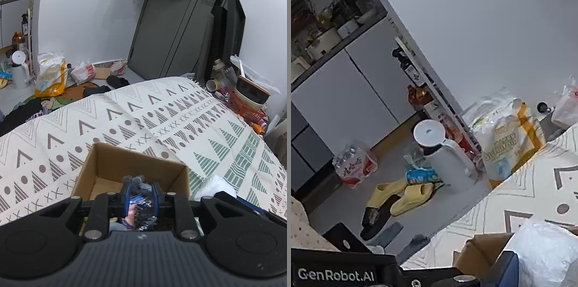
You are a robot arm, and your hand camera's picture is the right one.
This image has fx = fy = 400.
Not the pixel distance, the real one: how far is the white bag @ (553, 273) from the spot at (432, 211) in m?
1.55
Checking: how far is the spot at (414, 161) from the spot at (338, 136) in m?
0.98
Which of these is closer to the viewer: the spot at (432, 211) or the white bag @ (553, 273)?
white bag @ (553, 273)
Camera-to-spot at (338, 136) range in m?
2.67
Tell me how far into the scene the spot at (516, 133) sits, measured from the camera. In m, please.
1.31
